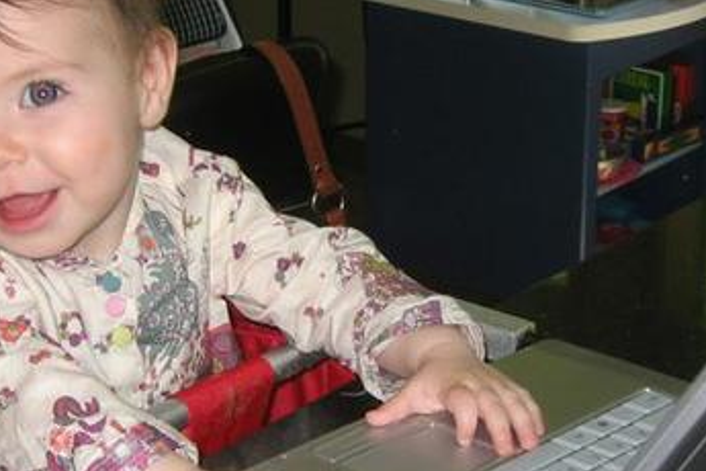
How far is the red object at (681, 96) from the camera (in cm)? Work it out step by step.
Endpoints: (682, 62), (684, 123)
Real size ≈ 10.9 cm
Size in the image = √((684 − 682)² + (123 − 62)²) = 61 px
Focal length ≈ 1740 px
Depth = focal length × real size ÷ size in the image = 1740 × 10.9 ÷ 61 = 310.9 cm
